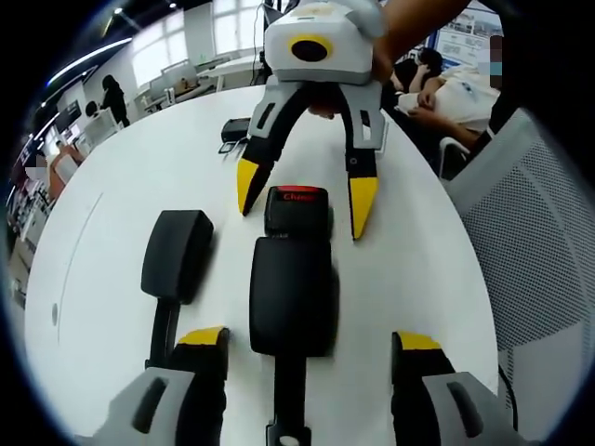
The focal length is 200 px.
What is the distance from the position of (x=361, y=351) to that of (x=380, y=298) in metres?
0.04

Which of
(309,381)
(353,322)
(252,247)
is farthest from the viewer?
(252,247)

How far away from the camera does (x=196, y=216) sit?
0.461ft

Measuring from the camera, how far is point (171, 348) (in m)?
0.11

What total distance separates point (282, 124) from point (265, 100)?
0.094ft

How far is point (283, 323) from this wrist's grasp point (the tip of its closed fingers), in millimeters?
21

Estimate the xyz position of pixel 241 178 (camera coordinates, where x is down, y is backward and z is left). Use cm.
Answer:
(-5.4, -16.3, 5.7)

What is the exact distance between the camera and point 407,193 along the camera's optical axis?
0.664ft

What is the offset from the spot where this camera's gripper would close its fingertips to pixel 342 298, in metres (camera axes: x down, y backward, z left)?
(-0.016, -0.022, -0.023)

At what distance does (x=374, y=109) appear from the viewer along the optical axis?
123 mm

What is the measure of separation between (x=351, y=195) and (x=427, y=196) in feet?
0.42

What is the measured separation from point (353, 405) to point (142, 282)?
0.590ft

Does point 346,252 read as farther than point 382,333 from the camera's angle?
Yes

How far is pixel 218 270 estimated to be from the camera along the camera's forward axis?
0.14 metres

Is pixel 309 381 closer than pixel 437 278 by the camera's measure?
Yes

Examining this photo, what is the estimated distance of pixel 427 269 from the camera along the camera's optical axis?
5.97 inches

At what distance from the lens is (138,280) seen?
132 millimetres

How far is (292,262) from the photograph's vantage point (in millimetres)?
122

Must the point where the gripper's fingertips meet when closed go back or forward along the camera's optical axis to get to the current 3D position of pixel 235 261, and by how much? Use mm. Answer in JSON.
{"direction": "forward", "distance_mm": 34}

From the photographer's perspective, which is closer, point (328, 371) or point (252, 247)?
point (328, 371)

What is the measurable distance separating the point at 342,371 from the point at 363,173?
0.467 ft

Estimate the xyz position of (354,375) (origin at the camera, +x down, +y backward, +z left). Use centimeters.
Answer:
(9.1, -10.8, -3.3)

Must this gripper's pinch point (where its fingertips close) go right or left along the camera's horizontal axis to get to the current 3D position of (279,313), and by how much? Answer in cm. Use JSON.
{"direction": "left", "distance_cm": 1.9}

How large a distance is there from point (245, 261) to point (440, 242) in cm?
18.5

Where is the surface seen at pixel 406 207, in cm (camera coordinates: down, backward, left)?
(-3.5, -19.0, -10.7)

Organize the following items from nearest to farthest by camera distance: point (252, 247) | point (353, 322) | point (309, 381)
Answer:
point (309, 381) → point (353, 322) → point (252, 247)

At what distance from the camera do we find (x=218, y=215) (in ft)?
0.57
